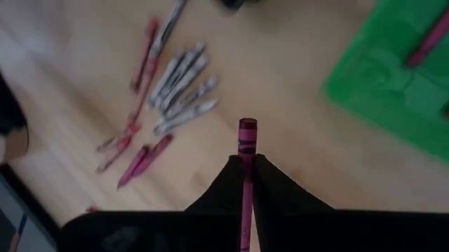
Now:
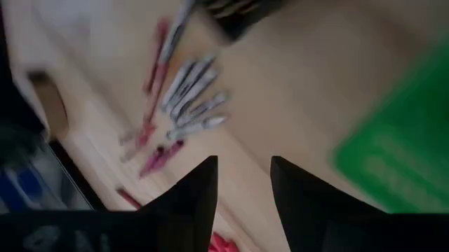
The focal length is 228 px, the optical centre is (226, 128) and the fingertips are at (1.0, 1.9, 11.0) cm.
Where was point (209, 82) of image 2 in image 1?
[200, 69]
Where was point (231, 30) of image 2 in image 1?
[233, 3]
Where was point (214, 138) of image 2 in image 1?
[205, 125]
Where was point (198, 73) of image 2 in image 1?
[189, 61]
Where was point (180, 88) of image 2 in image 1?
[171, 79]
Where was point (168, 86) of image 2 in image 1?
[157, 80]
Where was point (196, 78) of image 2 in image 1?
[188, 66]
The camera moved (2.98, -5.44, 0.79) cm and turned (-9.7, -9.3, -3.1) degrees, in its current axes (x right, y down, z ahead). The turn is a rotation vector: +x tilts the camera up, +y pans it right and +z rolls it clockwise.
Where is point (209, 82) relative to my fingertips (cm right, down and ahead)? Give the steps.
Match in image 1: (200, 69)
Lens distortion: small
With the camera's turn undone = (200, 69) rotated by (9.7, 9.3, 3.1) degrees = (241, 25)
Disparity in y = 25 - 82 = -57 px
Pixels from centre = 25 - 128 = -103 px
Depth = (focal length × move down - pixels from centre × move ahead) / disparity = (228 × (-5.44) - (-103) × 0.79) / (-57) = (-1240.32 - (-81.37)) / (-57) = -1158.95 / (-57) = 20.3 cm
Right of the camera = (x - centre x) × depth / focal length = (209 - 226) × 20.3 / 228 = -1.5 cm
Down from the camera = (y - centre y) × depth / focal length = (82 - 128) × 20.3 / 228 = -4.1 cm
Offset = (right, down, depth) - fingertips = (-1.5, -4.1, 20.3) - (1.0, 1.9, 11.0) = (-2.5, -6.0, 9.3) cm
Would the fingertips close on that exact spot? no
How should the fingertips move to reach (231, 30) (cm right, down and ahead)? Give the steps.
Match in image 1: (233, 3)
Lens distortion: small
With the camera's turn undone = (233, 3) rotated by (9.7, 9.3, 3.1) degrees = (283, -55)
Disparity in y = -55 - 30 = -85 px
Pixels from centre = -55 - 128 = -183 px
Depth = (focal length × move down - pixels from centre × move ahead) / disparity = (228 × (-5.44) - (-183) × 0.79) / (-85) = (-1240.32 - (-144.57)) / (-85) = -1095.75 / (-85) = 12.9 cm
Right of the camera = (x - centre x) × depth / focal length = (231 - 226) × 12.9 / 228 = 0.3 cm
Down from the camera = (y - centre y) × depth / focal length = (30 - 128) × 12.9 / 228 = -5.5 cm
Offset = (right, down, depth) - fingertips = (0.3, -5.5, 12.9) - (1.0, 1.9, 11.0) = (-0.7, -7.4, 1.9) cm
Would the fingertips close on that exact spot? no
